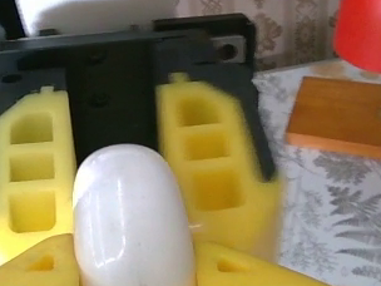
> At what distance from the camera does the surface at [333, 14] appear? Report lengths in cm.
76.2 cm
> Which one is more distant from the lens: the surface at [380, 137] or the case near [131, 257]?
the surface at [380, 137]
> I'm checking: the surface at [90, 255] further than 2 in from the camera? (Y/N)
Y
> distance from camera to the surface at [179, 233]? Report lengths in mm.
82 mm
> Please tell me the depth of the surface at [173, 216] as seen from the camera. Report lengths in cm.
8.2 cm
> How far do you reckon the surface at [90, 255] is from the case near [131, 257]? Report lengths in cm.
0.7 cm
